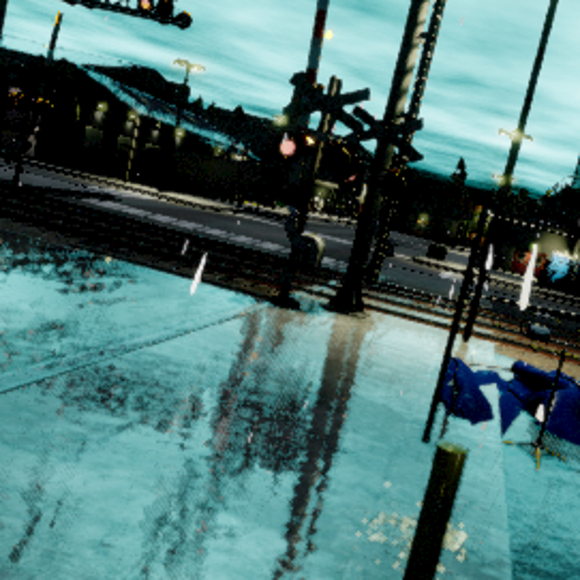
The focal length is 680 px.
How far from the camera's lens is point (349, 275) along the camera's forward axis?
16.4 meters

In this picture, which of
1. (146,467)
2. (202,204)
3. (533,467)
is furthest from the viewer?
(202,204)

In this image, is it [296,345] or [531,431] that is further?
[296,345]

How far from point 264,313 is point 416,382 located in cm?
413

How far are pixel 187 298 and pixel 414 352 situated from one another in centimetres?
516

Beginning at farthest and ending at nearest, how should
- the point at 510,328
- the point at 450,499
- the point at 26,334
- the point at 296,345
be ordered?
1. the point at 510,328
2. the point at 296,345
3. the point at 26,334
4. the point at 450,499

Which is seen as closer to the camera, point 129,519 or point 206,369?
point 129,519

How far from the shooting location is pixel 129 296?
14301 mm

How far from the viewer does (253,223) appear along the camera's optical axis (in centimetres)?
4703

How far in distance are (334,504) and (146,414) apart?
2320 millimetres

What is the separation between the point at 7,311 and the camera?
11.2m

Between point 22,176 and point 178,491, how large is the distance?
112 feet

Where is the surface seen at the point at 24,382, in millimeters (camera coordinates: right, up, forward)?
(-2669, -946, 7443)

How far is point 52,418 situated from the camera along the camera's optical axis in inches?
264

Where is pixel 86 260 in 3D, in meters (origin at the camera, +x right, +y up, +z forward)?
(-4.84, 0.73, 17.49)

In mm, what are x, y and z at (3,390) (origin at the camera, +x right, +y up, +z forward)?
(-2743, -983, 7099)

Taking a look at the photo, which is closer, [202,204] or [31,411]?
[31,411]

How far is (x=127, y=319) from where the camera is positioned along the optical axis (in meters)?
12.3

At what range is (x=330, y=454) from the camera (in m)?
7.17

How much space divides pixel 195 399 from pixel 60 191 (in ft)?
92.6

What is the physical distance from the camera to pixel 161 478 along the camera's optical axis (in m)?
5.90

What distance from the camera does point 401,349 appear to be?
44.4 feet

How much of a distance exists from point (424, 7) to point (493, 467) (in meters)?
11.6
